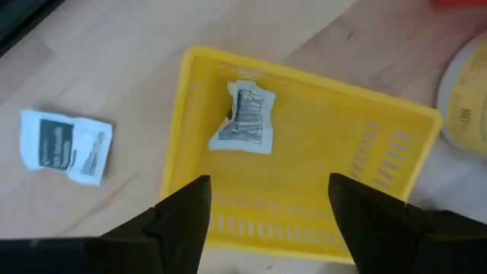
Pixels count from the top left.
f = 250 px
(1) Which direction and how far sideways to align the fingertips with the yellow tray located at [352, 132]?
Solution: right: 75 millimeters
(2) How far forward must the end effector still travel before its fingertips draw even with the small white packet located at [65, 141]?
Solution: 64 millimeters
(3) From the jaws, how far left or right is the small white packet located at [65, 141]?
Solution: left: 137 millimeters
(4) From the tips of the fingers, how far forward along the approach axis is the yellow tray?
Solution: 91 millimeters
